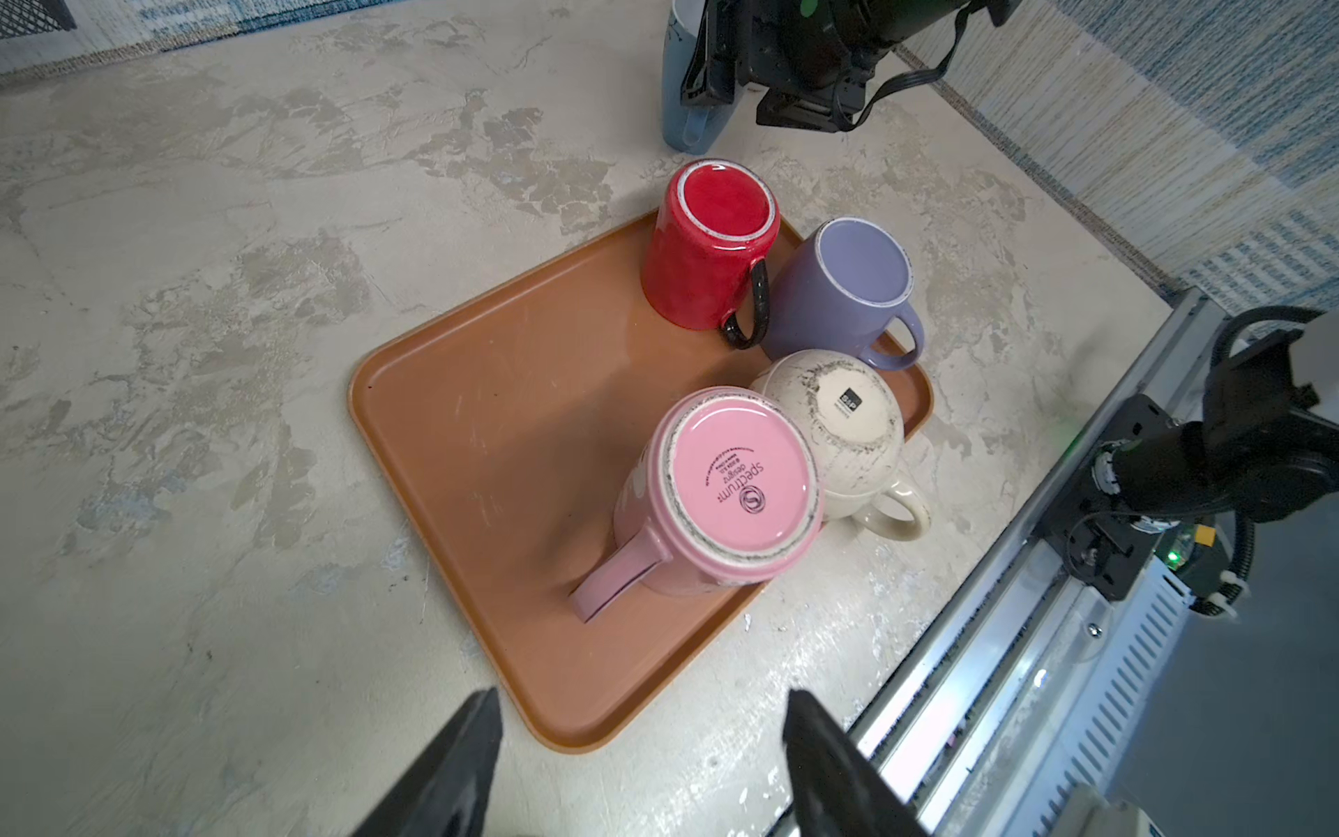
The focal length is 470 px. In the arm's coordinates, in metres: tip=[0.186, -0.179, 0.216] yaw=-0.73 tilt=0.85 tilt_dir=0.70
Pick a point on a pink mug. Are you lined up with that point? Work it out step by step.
Pink mug: pixel (718, 510)
Going straight down, the gripper lands at: (585, 626)
Gap right in the picture ~ 0.050 m
Gap up in the picture ~ 0.048 m
Picture right, in the arm's axes = (cos(yaw), sin(yaw)) = (cos(-0.73), sin(-0.73)) = (0.745, -0.667)
Picture up, in the arm's axes = (-sin(yaw), cos(yaw)) = (0.667, 0.745)
Move = gap right * picture right + gap up * picture up = 0.050 * (0.745, -0.667) + 0.048 * (0.667, 0.745) = (0.069, 0.002) m
Goal = tip + move = (0.186, -0.179) + (0.069, 0.002) = (0.255, -0.177) m
Length of the move = sqrt(0.069**2 + 0.002**2) = 0.069 m
Lined up (within 0.02 m)? 0.069 >= 0.02, so no
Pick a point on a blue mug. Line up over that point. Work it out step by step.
Blue mug: pixel (690, 126)
Going straight down, the gripper lands at: (585, 626)
Gap right in the picture ~ 0.080 m
Gap up in the picture ~ 0.390 m
Picture right, in the arm's axes = (cos(yaw), sin(yaw)) = (cos(-0.73), sin(-0.73)) = (0.745, -0.667)
Picture up, in the arm's axes = (-sin(yaw), cos(yaw)) = (0.667, 0.745)
Move = gap right * picture right + gap up * picture up = 0.080 * (0.745, -0.667) + 0.390 * (0.667, 0.745) = (0.320, 0.237) m
Goal = tip + move = (0.186, -0.179) + (0.320, 0.237) = (0.506, 0.058) m
Length of the move = sqrt(0.320**2 + 0.237**2) = 0.398 m
Lined up already (within 0.02 m)? 0.398 >= 0.02, so no
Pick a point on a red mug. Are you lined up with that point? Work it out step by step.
Red mug: pixel (718, 222)
Going straight down, the gripper lands at: (585, 626)
Gap right in the picture ~ 0.078 m
Gap up in the picture ~ 0.237 m
Picture right, in the arm's axes = (cos(yaw), sin(yaw)) = (cos(-0.73), sin(-0.73)) = (0.745, -0.667)
Picture up, in the arm's axes = (-sin(yaw), cos(yaw)) = (0.667, 0.745)
Move = gap right * picture right + gap up * picture up = 0.078 * (0.745, -0.667) + 0.237 * (0.667, 0.745) = (0.216, 0.125) m
Goal = tip + move = (0.186, -0.179) + (0.216, 0.125) = (0.402, -0.054) m
Length of the move = sqrt(0.216**2 + 0.125**2) = 0.250 m
Lined up (within 0.02 m)? 0.250 >= 0.02, so no
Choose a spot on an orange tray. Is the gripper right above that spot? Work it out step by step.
Orange tray: pixel (509, 408)
Going straight down, the gripper lands at: (585, 626)
Gap right in the picture ~ -0.058 m
Gap up in the picture ~ 0.131 m
Picture right, in the arm's axes = (cos(yaw), sin(yaw)) = (cos(-0.73), sin(-0.73)) = (0.745, -0.667)
Picture up, in the arm's axes = (-sin(yaw), cos(yaw)) = (0.667, 0.745)
Move = gap right * picture right + gap up * picture up = -0.058 * (0.745, -0.667) + 0.131 * (0.667, 0.745) = (0.044, 0.136) m
Goal = tip + move = (0.186, -0.179) + (0.044, 0.136) = (0.230, -0.043) m
Length of the move = sqrt(0.044**2 + 0.136**2) = 0.143 m
Lined up (within 0.02 m)? 0.143 >= 0.02, so no
